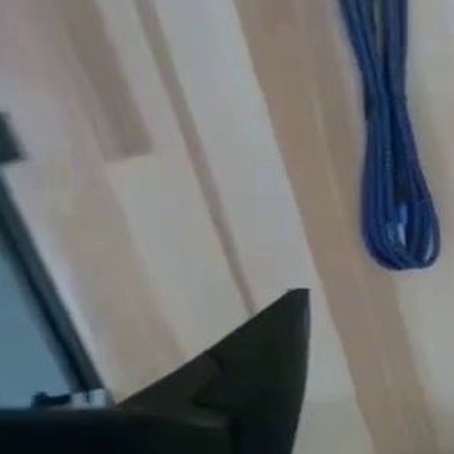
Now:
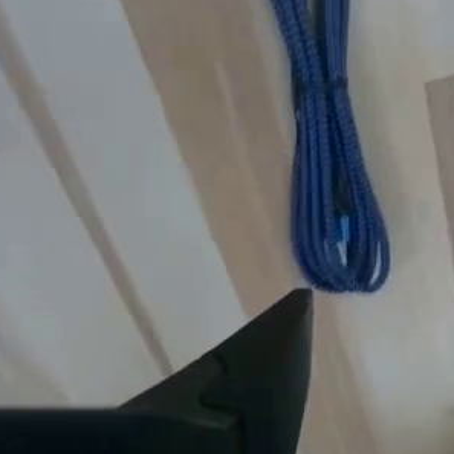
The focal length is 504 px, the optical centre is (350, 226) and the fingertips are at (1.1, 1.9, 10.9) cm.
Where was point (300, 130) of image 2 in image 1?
[369, 137]
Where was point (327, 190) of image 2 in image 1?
[389, 182]
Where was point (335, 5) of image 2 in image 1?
[396, 40]
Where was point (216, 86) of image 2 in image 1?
[310, 104]
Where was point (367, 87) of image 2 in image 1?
[423, 102]
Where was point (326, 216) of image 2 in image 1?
[388, 205]
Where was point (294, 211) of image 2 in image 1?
[364, 202]
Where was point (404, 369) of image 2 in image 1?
out of view
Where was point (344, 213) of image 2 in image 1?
[403, 202]
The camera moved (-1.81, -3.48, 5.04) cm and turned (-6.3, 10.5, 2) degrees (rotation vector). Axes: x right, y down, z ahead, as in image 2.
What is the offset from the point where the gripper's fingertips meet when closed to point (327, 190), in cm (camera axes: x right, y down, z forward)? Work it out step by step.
In image 1: (389, 182)
Lens distortion: small
Corrected for the turn = (389, 182) rotated by (6.3, -10.5, -2) degrees = (294, 125)
Shift in y = 125 - 190 = -65 px
Pixels from centre = 125 - 226 = -101 px
Depth = (focal length * move down - pixels from centre * move ahead) / shift = (504 * (-3.48) - (-101) * 5.04) / (-65) = (-1753.92 - (-509.04)) / (-65) = -1244.88 / (-65) = 19.2 cm
Right of the camera = (x - centre x) * depth / focal length = (327 - 350) * 19.2 / 504 = -0.9 cm
Down from the camera = (y - centre y) * depth / focal length = (190 - 226) * 19.2 / 504 = -1.4 cm
Offset = (right, down, depth) - fingertips = (-0.9, -1.4, 19.2) - (1.1, 1.9, 10.9) = (-2.0, -3.3, 8.3) cm
Would the fingertips close on that exact spot? no
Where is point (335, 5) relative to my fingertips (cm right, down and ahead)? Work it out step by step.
In image 1: (396, 40)
Lens distortion: small
Corrected for the turn = (396, 40) rotated by (6.3, -10.5, -2) degrees = (295, -26)
Shift in x = 295 - 335 = -40 px
Pixels from centre = 295 - 350 = -55 px
Depth = (focal length * move right - pixels from centre * move ahead) / shift = (504 * (-1.81) - (-55) * 5.04) / (-40) = (-912.24 - (-277.2)) / (-40) = -635.04 / (-40) = 15.9 cm
Right of the camera = (x - centre x) * depth / focal length = (335 - 350) * 15.9 / 504 = -0.5 cm
Down from the camera = (y - centre y) * depth / focal length = (5 - 226) * 15.9 / 504 = -7.0 cm
Offset = (right, down, depth) - fingertips = (-0.5, -7.0, 15.9) - (1.1, 1.9, 10.9) = (-1.6, -8.9, 5.0) cm
Would the fingertips close on that exact spot? no
